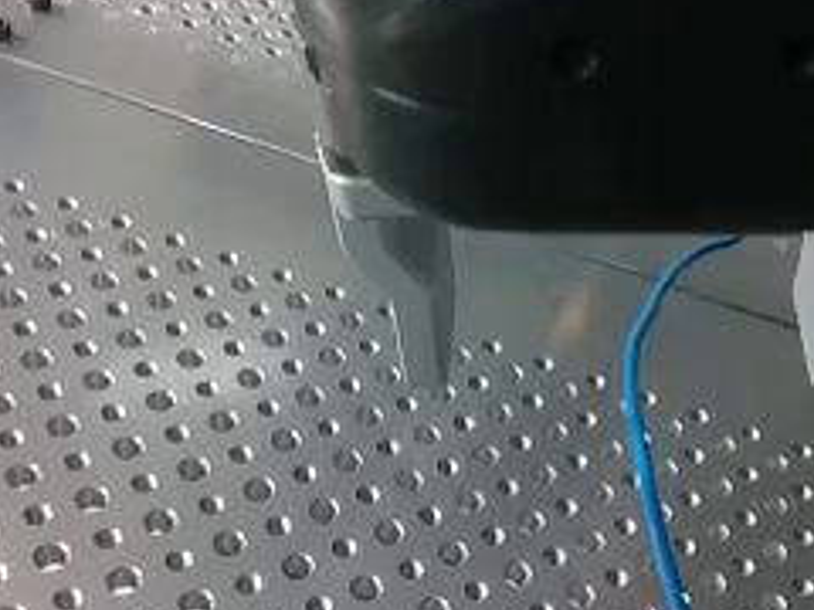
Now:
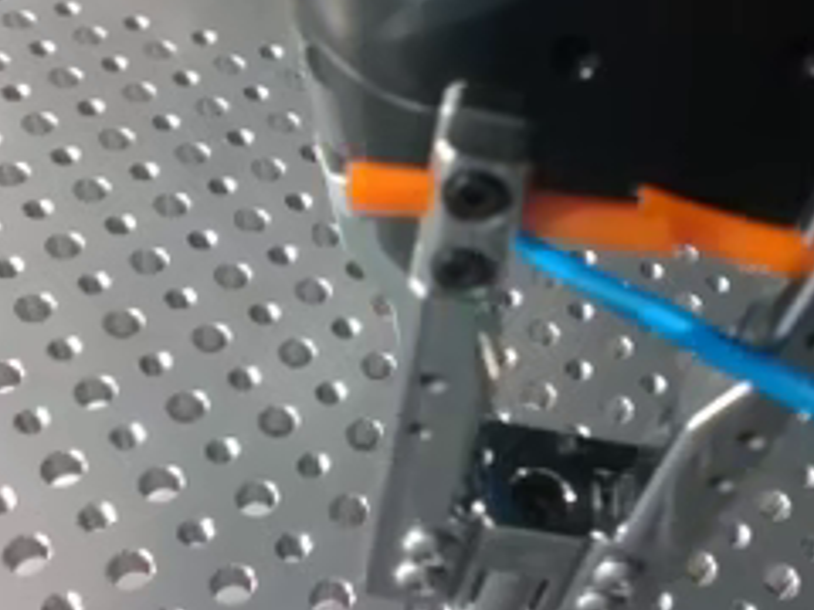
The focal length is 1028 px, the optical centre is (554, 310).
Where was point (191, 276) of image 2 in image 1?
[354, 525]
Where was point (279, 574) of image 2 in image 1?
out of view
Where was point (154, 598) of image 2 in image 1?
out of view
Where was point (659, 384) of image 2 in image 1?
out of view
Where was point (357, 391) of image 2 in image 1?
out of view
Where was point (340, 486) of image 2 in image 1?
out of view
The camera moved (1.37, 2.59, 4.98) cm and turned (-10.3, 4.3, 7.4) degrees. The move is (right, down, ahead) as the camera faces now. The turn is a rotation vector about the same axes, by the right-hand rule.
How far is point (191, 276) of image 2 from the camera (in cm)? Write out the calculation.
In image 1: (354, 525)
Lens distortion: small
Corrected for the turn = (354, 525) rotated by (10.3, -4.3, -7.4) degrees = (296, 368)
Parallax in x = 296 - 191 = 105 px
Pixels from centre = 296 - 554 = -258 px
Depth = (focal length · move right - pixels from centre · move ahead) / parallax = (1028 · 1.37 - (-258) · 4.98) / 105 = (1408.36 - (-1284.84)) / 105 = 2693.2 / 105 = 25.6 cm
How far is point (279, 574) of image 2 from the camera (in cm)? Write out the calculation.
In image 1: out of view, so can't triangulate
Depth ≈ 21.4 cm
